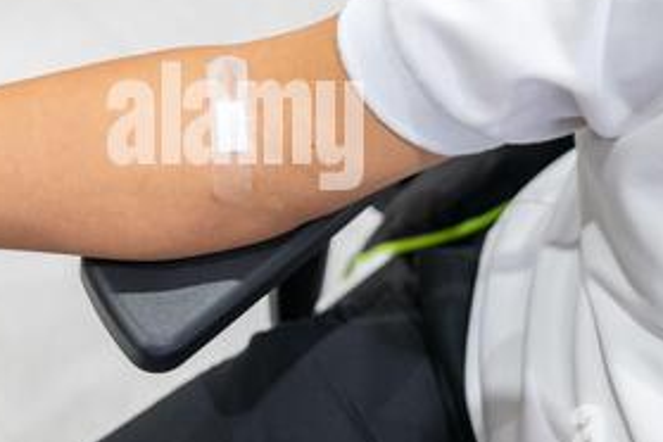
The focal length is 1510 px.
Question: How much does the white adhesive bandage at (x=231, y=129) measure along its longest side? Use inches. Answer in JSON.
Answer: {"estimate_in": 2.8}

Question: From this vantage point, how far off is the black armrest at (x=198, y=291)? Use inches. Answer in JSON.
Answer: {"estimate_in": 30.3}

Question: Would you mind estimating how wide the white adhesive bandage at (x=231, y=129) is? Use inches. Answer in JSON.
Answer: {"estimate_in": 0.8}

